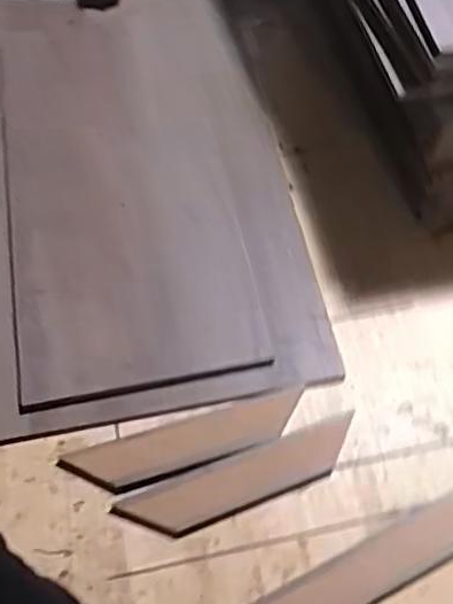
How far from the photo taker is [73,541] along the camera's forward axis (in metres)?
0.60

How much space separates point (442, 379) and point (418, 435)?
0.209 feet

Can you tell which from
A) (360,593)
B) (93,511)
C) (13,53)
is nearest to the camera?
(360,593)

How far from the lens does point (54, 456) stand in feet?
2.11

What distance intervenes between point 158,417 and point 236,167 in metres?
0.29

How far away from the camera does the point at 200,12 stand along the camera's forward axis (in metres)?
0.97

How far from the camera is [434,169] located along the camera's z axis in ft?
2.30

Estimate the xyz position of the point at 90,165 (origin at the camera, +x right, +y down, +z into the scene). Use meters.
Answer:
(-0.145, -0.144, 0.810)

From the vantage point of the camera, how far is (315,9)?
0.93 meters

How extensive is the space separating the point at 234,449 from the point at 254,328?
0.12 metres

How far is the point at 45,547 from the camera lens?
23.58 inches

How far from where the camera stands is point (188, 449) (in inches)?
24.85

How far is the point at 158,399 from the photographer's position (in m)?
0.66

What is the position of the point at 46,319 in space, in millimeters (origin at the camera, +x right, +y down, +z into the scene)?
(-166, 18, 692)

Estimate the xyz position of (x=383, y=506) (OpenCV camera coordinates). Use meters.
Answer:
(0.133, 0.174, 0.601)

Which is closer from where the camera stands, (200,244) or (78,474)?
(78,474)

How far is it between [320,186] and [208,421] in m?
0.30

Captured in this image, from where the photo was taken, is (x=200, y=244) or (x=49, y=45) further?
(x=49, y=45)

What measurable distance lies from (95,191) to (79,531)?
353 millimetres

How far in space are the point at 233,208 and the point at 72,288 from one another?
18.3cm

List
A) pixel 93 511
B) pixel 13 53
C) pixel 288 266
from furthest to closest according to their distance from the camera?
pixel 13 53
pixel 288 266
pixel 93 511

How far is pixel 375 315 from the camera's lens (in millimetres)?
714

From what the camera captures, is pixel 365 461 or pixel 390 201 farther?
pixel 390 201
